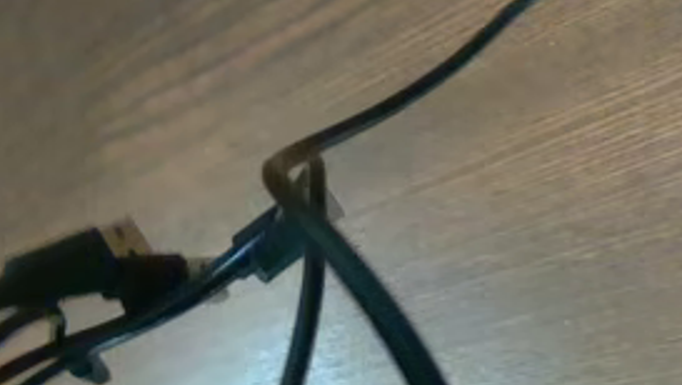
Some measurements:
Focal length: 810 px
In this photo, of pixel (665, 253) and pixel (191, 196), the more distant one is pixel (191, 196).
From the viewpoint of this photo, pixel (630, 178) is 27.6 centimeters away.
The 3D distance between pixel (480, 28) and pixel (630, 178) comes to 7.3 centimeters.
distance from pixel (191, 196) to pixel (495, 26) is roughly 16.3 centimeters
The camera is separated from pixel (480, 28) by 28.1 centimeters.
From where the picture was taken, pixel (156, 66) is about 35.1 centimeters away.
